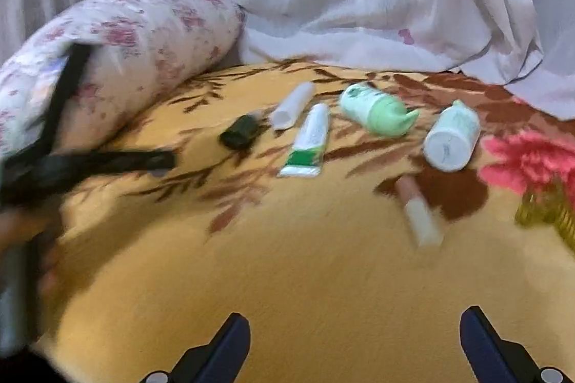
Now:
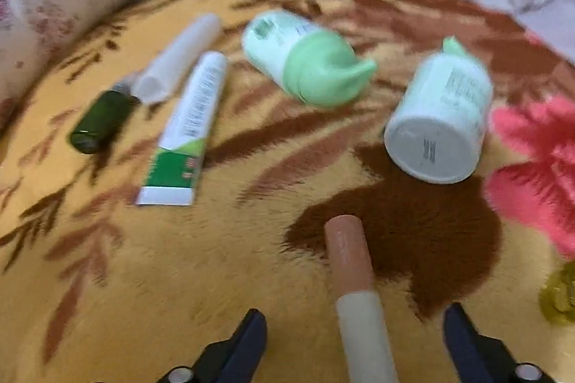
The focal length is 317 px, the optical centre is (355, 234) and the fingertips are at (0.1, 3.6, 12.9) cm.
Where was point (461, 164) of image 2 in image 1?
[463, 156]
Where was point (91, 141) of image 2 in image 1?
[240, 141]
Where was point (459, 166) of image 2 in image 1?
[462, 158]
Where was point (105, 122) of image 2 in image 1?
[250, 132]
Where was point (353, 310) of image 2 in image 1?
[414, 205]
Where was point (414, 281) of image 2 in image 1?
[443, 208]
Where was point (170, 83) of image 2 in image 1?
[294, 117]
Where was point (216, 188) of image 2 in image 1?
[332, 169]
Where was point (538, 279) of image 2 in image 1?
[512, 211]
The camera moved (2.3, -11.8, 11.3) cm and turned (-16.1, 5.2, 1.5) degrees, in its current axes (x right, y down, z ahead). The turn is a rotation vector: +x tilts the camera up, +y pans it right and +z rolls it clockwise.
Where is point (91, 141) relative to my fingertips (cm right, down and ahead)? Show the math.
In image 1: (240, 141)
Lens distortion: too large to triangulate
Estimated depth ≈ 15.3 cm
Right of the camera ≈ -18.1 cm
Down from the camera ≈ -6.3 cm
From the fingertips = (right, down, depth) - fingertips = (-18.1, -6.3, 15.3) - (0.1, 3.6, 12.9) = (-18.2, -9.9, 2.4) cm
Between the fingers? no
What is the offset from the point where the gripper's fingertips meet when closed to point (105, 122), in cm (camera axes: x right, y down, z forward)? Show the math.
In image 1: (250, 132)
Lens distortion: too large to triangulate
Estimated depth ≈ 16.1 cm
Right of the camera ≈ -17.7 cm
Down from the camera ≈ -7.9 cm
From the fingertips = (right, down, depth) - fingertips = (-17.7, -7.9, 16.1) - (0.1, 3.6, 12.9) = (-17.8, -11.5, 3.2) cm
Between the fingers? no
